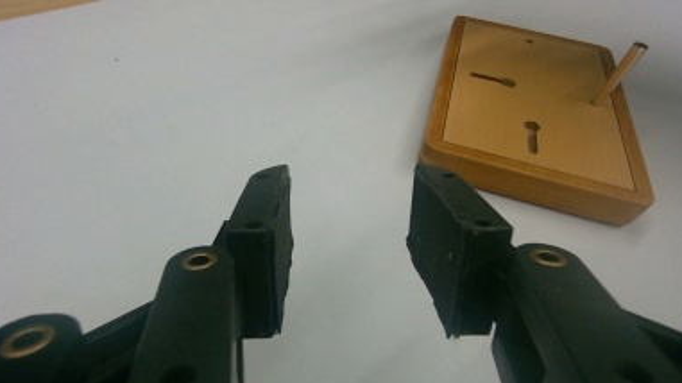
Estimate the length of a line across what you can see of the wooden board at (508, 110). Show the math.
Real size ~ 13.0 cm
Opposite edges: (435, 92), (636, 142)
Size in pixels = sqrt((636 - 435)**2 + (142 - 92)**2) = 207 px
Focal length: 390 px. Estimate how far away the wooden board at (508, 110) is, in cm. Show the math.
Distance = focal length * real size / size in pixels = 390 * 13.0 / 207 = 24.5 cm
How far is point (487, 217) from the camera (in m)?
0.082
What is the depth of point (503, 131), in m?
0.239
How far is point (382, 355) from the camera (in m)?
0.164
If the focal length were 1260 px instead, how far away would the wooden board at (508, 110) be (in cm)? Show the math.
Distance = focal length * real size / size in pixels = 1260 * 13.0 / 207 = 79.1 cm
